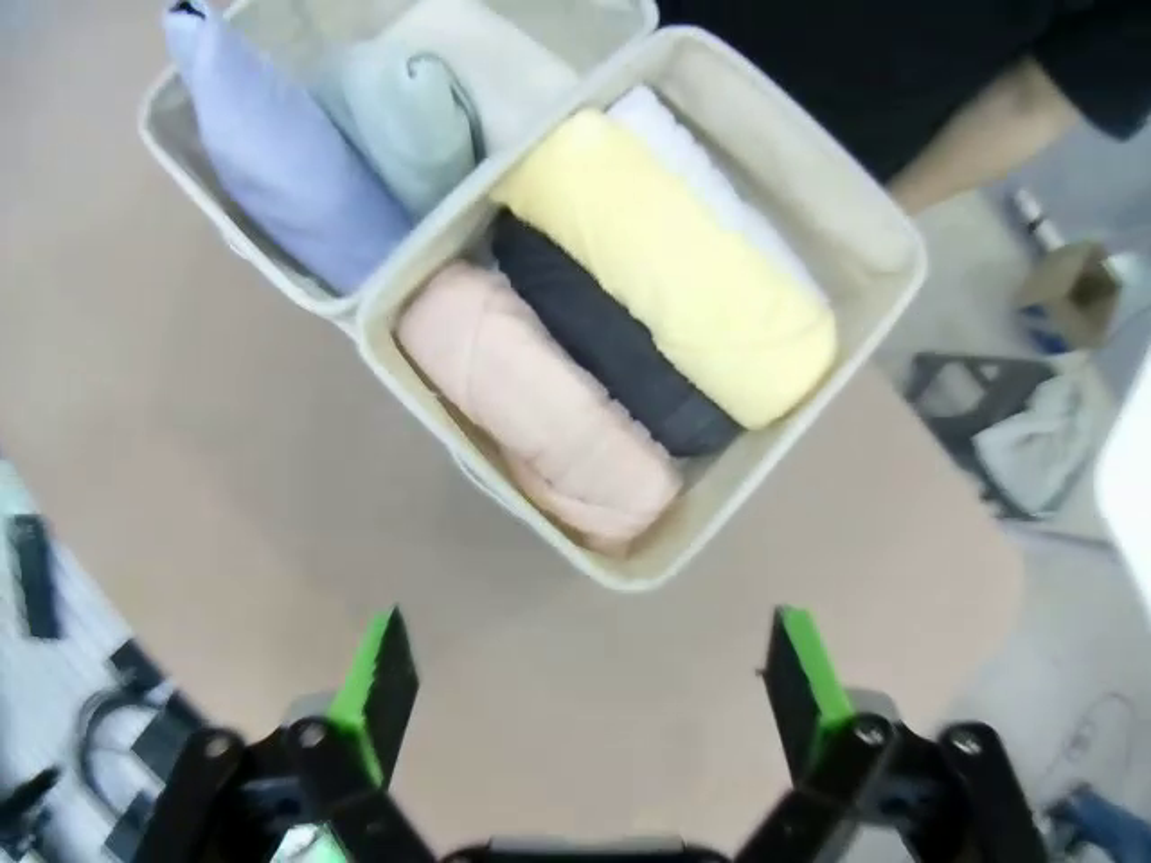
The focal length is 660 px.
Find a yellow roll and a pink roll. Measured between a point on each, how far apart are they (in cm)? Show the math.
Yellow roll: at (725, 313), depth: about 34.6 cm
Pink roll: at (588, 466), depth: about 39.7 cm
Offset in the image plane: about 11.2 cm
Depth offset = 39.7 - 34.6 = 5.1 cm
Straight-line distance = sqrt(offset in the image plane^2 + depth offset^2) = sqrt(11.2^2 + 5.1^2) = 12.3 cm
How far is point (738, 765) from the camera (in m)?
0.488
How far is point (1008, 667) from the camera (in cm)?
150.0
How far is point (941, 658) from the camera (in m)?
0.505
